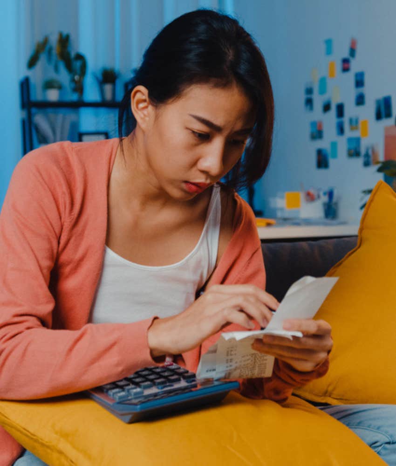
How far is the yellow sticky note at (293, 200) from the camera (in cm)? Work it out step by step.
Edge pixels: (292, 191), (292, 209)
Actual size ≈ 7.3 cm
Size in pixels = 209 − 191 = 18 px
Focal length ≈ 600 px
Distance from the camera = focal length × actual size ÷ size in pixels = 600 × 7.3 ÷ 18 = 243.3 cm
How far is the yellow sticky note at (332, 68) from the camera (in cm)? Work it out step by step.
Edge pixels: (332, 61), (332, 78)
Actual size ≈ 8.4 cm
Size in pixels = 78 − 61 = 17 px
Distance from the camera = focal length × actual size ÷ size in pixels = 600 × 8.4 ÷ 17 = 296.5 cm
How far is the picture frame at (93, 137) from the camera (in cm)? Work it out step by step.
Edge pixels: (78, 137), (108, 136)
Actual size ≈ 17.1 cm
Size in pixels = √((108 − 78)² + (137 − 136)²) = 30 px
Distance from the camera = focal length × actual size ÷ size in pixels = 600 × 17.1 ÷ 30 = 342.0 cm
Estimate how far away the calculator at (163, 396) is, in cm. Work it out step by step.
Edge pixels: (107, 409), (236, 382)
Actual size ≈ 16.3 cm
Size in pixels = √((236 − 107)² + (409 − 382)²) = 132 px
Distance from the camera = focal length × actual size ÷ size in pixels = 600 × 16.3 ÷ 132 = 74.1 cm
